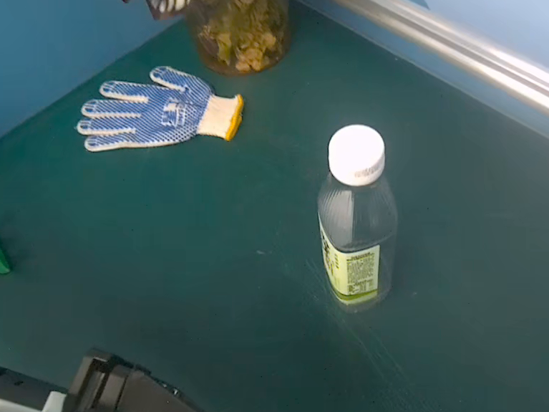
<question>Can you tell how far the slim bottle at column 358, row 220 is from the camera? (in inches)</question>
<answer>14.8 in</answer>
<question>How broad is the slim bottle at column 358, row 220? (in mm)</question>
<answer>62 mm</answer>
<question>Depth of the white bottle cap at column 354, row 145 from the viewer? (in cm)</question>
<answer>34.6 cm</answer>
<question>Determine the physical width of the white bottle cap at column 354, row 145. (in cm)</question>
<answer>4.0 cm</answer>
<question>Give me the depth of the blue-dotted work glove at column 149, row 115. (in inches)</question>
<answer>26.0 in</answer>
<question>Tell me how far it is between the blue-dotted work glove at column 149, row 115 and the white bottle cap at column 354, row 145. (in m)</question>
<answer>0.421 m</answer>
